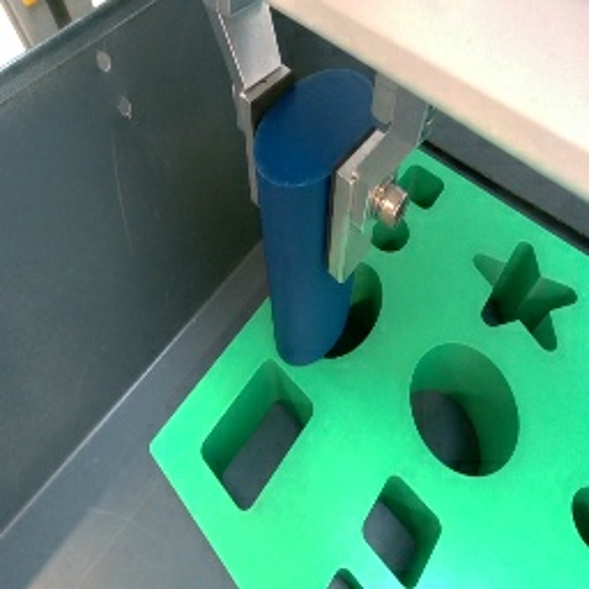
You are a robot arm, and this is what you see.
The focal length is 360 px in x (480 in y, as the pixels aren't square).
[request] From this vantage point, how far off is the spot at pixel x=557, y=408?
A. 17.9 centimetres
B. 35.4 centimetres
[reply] A
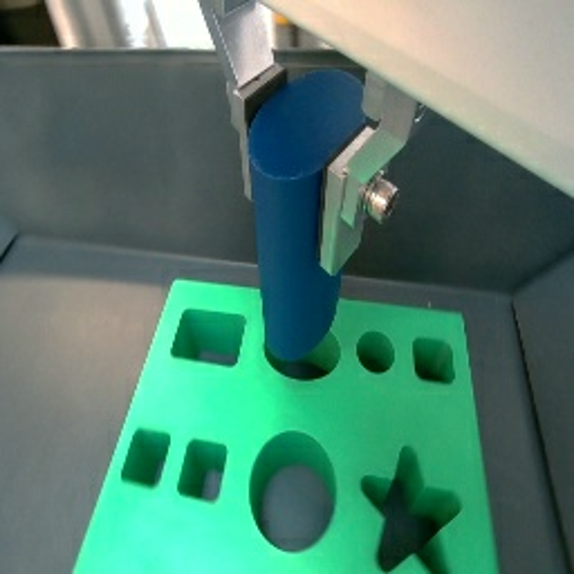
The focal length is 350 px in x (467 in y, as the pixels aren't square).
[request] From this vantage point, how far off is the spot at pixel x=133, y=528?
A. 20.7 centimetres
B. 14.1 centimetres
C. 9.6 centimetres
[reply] A
